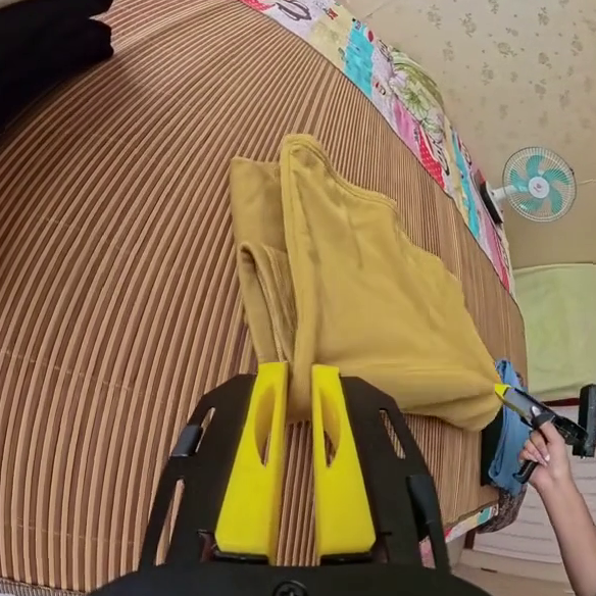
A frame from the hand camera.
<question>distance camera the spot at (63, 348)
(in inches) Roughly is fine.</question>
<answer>7 inches.</answer>
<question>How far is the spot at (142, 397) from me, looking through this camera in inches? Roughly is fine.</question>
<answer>8 inches.</answer>
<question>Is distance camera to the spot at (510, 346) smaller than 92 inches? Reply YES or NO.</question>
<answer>YES.</answer>
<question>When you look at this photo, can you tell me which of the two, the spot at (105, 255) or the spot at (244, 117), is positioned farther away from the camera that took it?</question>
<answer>The spot at (244, 117).</answer>
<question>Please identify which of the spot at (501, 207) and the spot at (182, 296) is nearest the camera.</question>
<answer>The spot at (182, 296).</answer>
